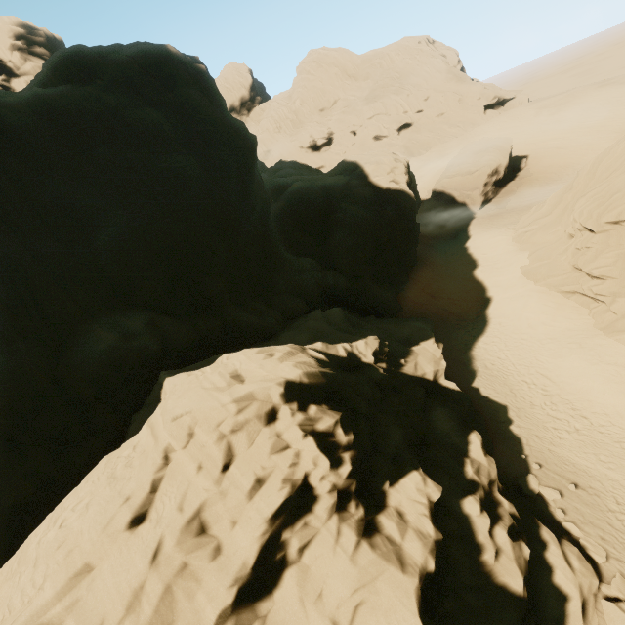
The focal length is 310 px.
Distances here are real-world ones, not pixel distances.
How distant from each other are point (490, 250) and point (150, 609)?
32704mm

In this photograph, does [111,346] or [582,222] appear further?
[582,222]

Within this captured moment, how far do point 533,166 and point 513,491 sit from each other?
132ft

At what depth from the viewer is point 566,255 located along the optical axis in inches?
828

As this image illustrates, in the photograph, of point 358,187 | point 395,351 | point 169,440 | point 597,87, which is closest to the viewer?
point 169,440

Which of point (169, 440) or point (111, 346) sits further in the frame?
point (111, 346)

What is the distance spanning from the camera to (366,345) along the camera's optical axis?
1709 cm

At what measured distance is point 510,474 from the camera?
48.3ft

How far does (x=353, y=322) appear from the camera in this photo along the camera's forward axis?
71.2ft

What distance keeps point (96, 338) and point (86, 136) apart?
1212 cm

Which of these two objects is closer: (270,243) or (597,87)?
(270,243)

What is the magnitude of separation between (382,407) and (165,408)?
8459 mm

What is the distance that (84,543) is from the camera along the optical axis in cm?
762

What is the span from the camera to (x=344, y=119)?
6306 cm

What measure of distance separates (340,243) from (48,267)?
69.5ft

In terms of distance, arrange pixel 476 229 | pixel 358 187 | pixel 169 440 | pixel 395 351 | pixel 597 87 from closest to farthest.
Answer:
pixel 169 440 → pixel 395 351 → pixel 358 187 → pixel 476 229 → pixel 597 87

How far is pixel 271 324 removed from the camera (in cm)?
2095

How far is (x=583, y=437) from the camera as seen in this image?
15.7 meters

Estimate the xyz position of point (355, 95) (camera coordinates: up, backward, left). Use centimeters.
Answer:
(4476, -6438, -895)

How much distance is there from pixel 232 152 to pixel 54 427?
726 inches

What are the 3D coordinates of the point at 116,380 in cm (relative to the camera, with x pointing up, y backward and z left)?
(-322, -1480, 928)

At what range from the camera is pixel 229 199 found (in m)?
20.2

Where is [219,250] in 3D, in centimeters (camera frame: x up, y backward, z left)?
(385, -1942, 580)
